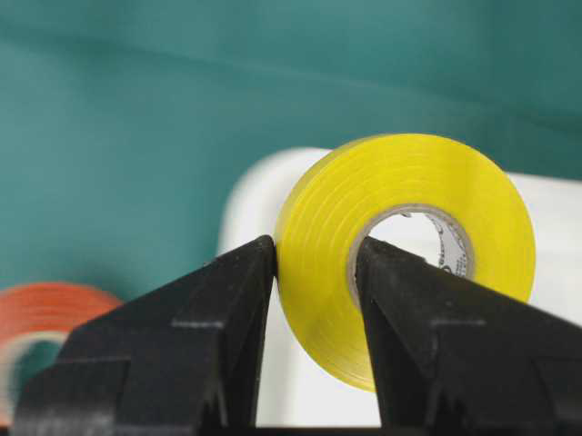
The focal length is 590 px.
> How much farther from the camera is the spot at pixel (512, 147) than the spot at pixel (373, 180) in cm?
16.5 cm.
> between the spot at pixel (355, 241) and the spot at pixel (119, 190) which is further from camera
The spot at pixel (119, 190), I'd say.
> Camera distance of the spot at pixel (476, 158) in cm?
The depth is 13.4 cm.
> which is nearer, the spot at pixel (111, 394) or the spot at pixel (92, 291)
The spot at pixel (111, 394), by the look of it.
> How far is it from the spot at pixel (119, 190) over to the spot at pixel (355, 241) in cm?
Somewhere around 15.1 cm.
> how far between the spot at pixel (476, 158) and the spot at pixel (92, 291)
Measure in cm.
The distance is about 16.0 cm.
